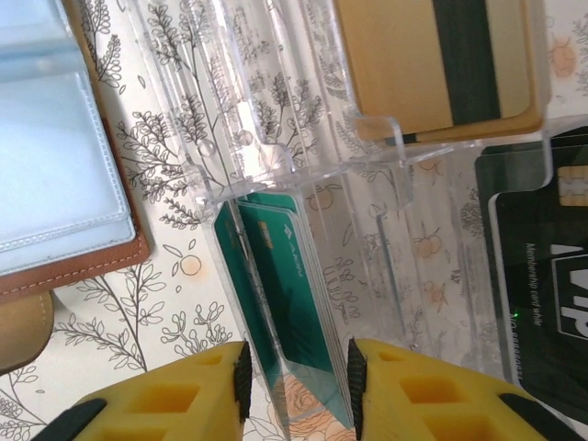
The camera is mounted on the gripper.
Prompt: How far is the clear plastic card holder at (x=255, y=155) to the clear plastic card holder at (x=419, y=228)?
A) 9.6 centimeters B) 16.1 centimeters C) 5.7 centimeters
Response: A)

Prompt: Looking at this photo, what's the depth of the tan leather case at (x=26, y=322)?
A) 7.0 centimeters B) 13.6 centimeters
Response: B)

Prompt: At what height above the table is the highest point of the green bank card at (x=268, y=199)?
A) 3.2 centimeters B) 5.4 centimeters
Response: B)

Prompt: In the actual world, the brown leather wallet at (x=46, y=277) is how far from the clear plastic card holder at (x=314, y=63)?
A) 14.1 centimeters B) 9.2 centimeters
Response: A)

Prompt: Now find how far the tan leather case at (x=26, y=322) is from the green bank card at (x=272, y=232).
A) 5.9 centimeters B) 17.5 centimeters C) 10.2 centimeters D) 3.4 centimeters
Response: C)

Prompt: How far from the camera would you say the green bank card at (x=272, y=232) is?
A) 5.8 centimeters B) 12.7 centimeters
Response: B)

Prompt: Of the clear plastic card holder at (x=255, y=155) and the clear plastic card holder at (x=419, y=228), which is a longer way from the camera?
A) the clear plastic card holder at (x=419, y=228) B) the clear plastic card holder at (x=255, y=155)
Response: A)

